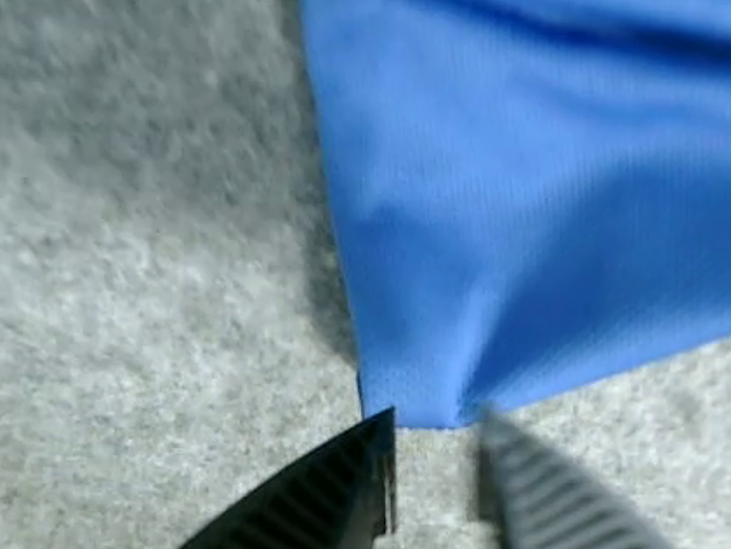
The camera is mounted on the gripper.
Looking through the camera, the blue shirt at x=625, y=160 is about 13.6cm away.
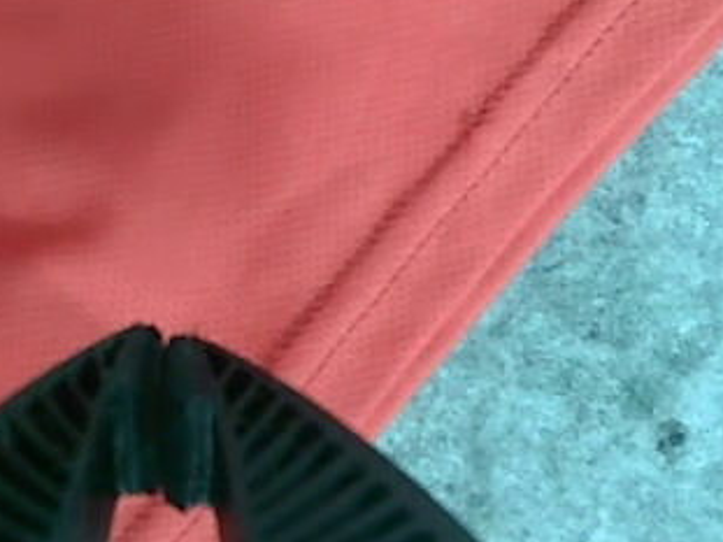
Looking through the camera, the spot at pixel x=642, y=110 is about 17.2cm away.
